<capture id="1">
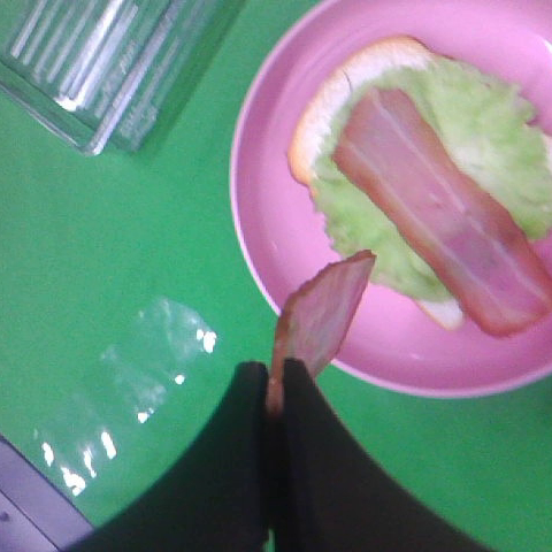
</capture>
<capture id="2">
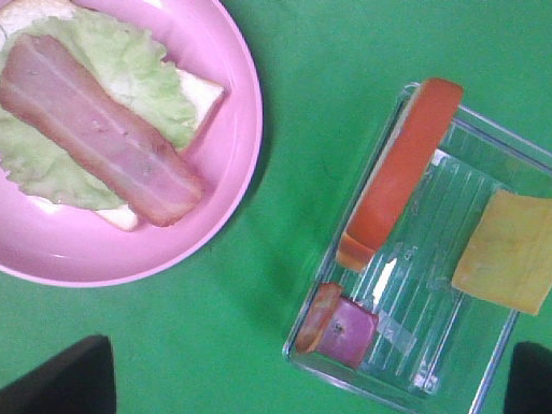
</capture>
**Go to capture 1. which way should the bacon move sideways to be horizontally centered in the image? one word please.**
left

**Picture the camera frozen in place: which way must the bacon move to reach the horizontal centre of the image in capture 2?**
right

